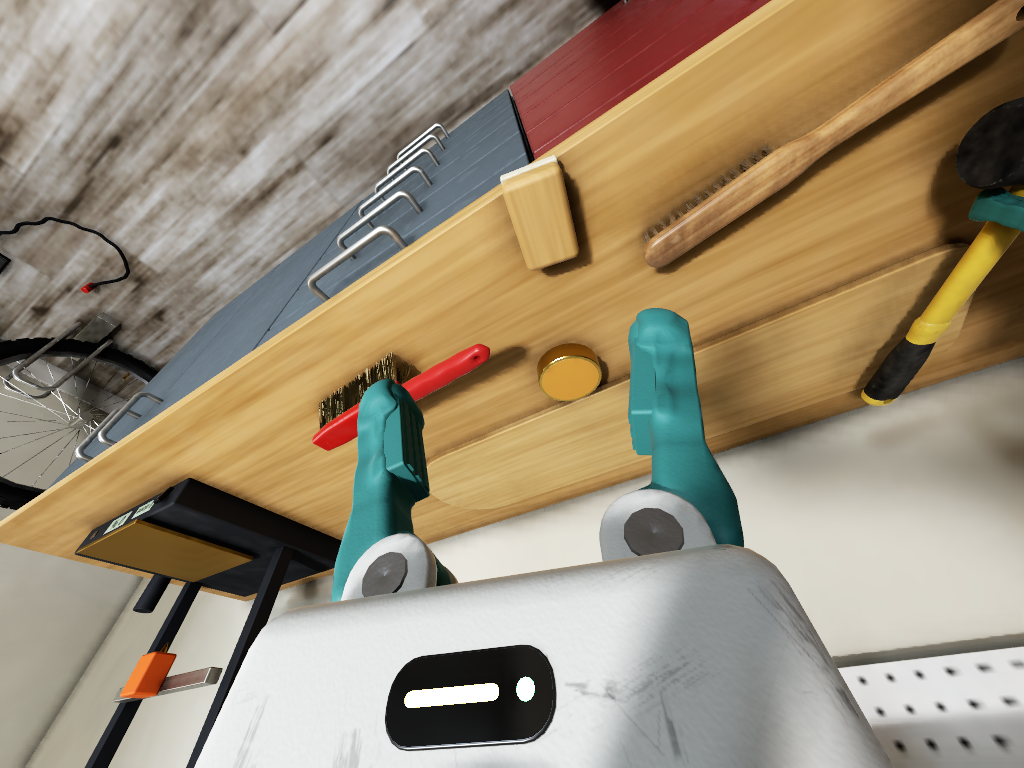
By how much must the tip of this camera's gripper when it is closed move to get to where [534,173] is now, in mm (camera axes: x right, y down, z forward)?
(16, -163, 167)

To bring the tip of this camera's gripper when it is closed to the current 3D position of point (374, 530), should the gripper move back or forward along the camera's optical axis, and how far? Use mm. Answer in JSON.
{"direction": "back", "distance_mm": 42}

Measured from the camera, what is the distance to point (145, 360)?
1.559 meters

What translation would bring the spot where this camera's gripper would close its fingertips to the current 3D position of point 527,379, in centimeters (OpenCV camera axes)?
(1.9, -0.2, 36.7)

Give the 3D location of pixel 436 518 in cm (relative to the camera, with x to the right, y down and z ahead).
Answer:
(-15.7, 28.0, 75.8)

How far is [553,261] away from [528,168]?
0.257ft

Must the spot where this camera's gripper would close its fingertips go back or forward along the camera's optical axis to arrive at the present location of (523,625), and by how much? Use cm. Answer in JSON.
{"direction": "back", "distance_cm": 8.0}

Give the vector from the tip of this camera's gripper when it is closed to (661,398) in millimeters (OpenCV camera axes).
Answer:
(33, 8, -39)

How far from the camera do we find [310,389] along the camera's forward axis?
485 millimetres

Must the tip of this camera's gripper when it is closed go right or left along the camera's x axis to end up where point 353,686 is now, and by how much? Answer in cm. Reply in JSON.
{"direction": "left", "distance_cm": 2.0}

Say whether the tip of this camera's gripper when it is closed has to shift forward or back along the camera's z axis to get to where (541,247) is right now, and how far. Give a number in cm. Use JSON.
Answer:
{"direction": "forward", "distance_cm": 20.5}

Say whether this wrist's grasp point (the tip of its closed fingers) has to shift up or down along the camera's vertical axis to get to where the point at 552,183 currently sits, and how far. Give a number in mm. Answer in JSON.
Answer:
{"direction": "up", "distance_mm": 156}

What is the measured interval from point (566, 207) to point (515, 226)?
0.149 feet

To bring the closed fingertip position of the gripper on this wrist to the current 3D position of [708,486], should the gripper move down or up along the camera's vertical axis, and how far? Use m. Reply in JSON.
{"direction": "down", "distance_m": 0.023}

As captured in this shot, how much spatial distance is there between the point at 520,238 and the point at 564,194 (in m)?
0.050

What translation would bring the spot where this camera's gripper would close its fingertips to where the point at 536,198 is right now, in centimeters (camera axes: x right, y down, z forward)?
(1.8, -14.7, 17.6)

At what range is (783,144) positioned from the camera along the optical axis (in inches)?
12.21

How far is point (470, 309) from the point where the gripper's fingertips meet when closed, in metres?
0.302

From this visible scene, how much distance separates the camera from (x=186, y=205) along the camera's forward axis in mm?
1144

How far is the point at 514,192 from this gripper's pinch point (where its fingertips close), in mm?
228
